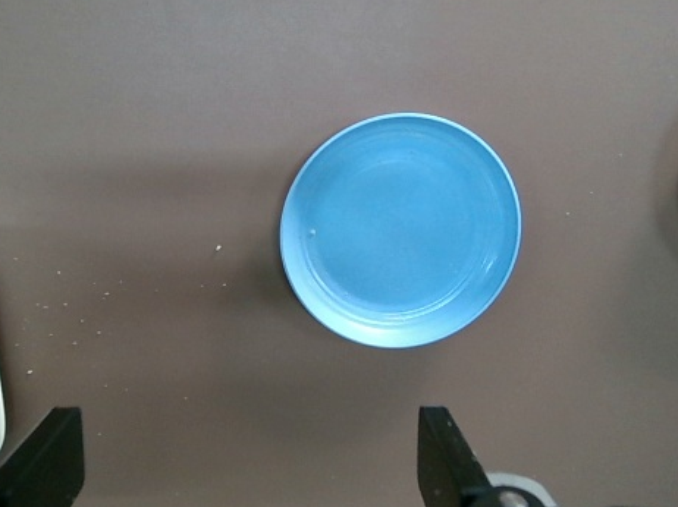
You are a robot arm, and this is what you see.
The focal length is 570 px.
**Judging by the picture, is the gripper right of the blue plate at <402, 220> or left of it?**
left

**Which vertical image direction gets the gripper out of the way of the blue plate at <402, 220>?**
down

